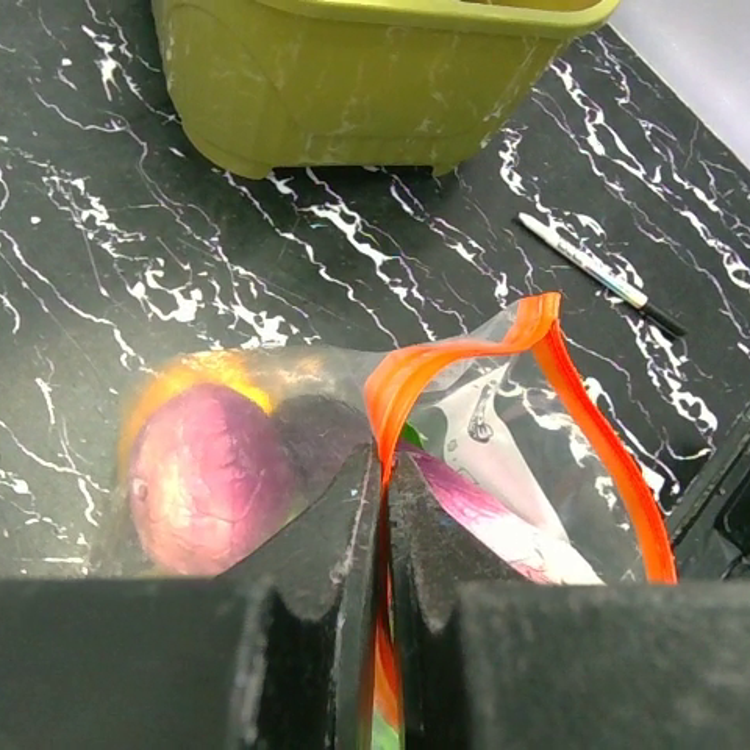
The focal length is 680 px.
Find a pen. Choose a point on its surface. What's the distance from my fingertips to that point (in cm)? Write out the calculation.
Where the fingertips would meet: at (383, 467), depth ≈ 14.9 cm
Pen: at (544, 233), depth ≈ 52.7 cm
Ahead = object depth − fingertip depth = 52.7 − 14.9 = 37.8 cm
Right of the fingertips ≈ 12.1 cm
Down from the fingertips ≈ -13.4 cm
Distance = √(ahead² + right² + down²) = √(37.8² + 12.1² + (-13.4)²) = 41.9 cm
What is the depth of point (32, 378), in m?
0.37
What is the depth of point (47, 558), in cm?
34.0
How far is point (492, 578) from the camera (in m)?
0.08
